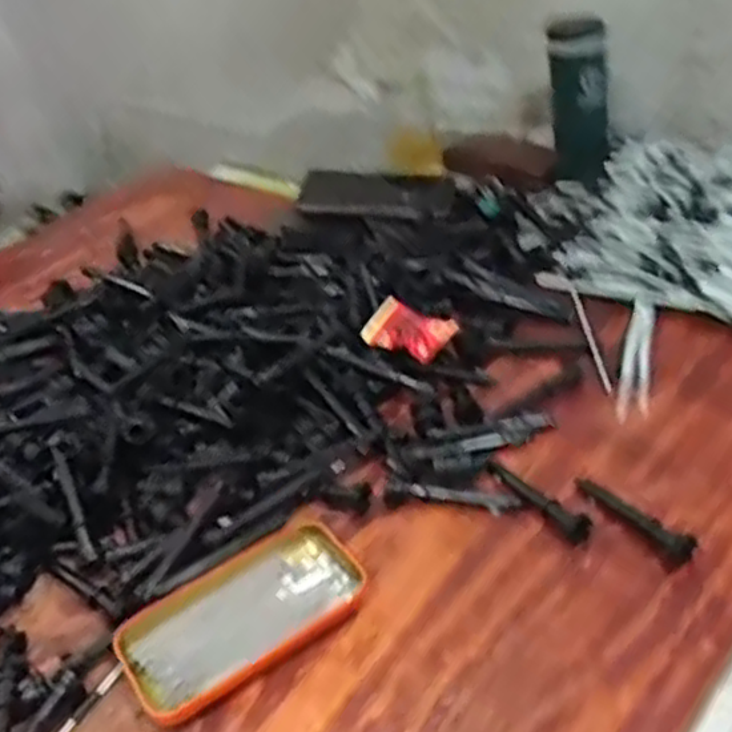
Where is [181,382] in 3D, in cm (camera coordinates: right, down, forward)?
(-15.0, 1.3, 75.4)

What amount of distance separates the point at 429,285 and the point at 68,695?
443 mm

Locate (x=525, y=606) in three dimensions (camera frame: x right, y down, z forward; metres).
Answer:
(0.097, 0.146, 0.555)

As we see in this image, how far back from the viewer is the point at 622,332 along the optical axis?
29.35 inches

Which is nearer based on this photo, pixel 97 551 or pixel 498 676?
pixel 498 676

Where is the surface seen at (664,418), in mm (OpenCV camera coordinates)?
(217, 38, 655)

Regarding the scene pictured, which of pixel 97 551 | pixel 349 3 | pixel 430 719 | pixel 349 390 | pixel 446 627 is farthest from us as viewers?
pixel 349 3

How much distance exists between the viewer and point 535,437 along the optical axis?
0.68 metres

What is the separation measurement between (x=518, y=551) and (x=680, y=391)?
0.611 ft

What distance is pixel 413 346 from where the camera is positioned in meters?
0.76

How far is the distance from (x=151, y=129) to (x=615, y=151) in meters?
1.25

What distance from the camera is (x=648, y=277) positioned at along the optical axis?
78.5 centimetres

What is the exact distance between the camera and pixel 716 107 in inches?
39.34

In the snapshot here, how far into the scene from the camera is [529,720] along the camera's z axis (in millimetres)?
493

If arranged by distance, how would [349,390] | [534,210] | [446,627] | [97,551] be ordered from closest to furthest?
[446,627], [97,551], [349,390], [534,210]

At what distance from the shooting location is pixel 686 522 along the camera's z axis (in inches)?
22.55

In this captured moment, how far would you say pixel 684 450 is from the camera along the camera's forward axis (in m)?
0.64

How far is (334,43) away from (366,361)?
0.77m

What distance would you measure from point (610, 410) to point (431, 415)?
0.451 ft

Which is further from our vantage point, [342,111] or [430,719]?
[342,111]

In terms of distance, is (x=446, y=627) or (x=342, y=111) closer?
(x=446, y=627)

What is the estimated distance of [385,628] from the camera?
56.8 cm

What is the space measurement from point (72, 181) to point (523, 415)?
68.48 inches
